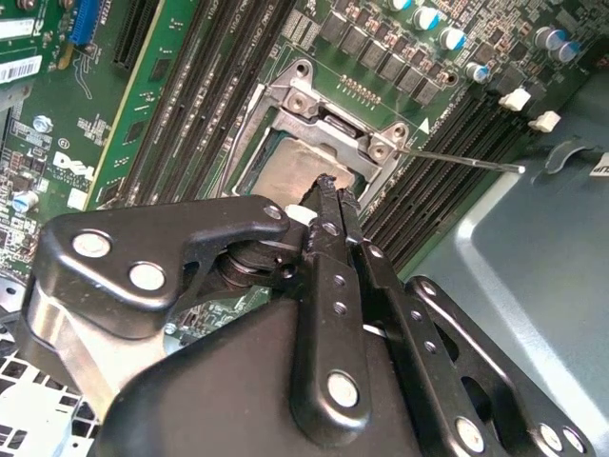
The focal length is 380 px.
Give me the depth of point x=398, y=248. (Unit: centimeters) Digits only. 22.2
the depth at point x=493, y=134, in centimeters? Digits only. 18.7
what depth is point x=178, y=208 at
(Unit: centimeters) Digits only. 9.0
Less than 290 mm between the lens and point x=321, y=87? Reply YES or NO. YES
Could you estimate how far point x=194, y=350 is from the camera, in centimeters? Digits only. 6.4
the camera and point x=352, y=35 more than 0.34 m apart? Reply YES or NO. NO
